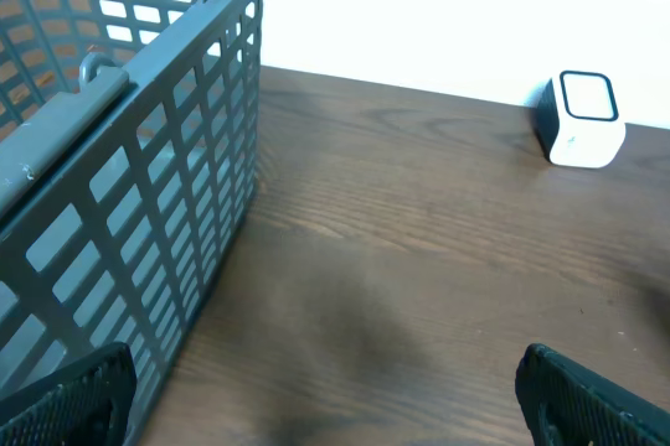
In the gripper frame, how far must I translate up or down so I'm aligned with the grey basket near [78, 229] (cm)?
0.2 cm up

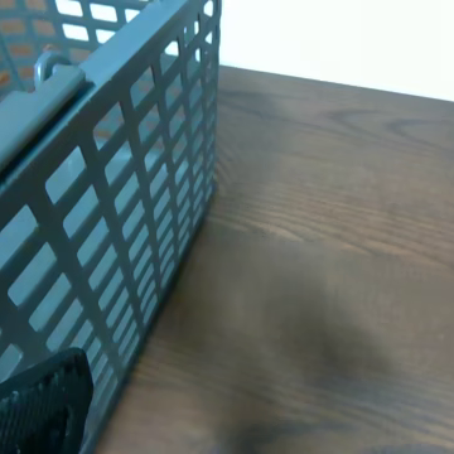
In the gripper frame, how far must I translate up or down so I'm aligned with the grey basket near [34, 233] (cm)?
0.2 cm up

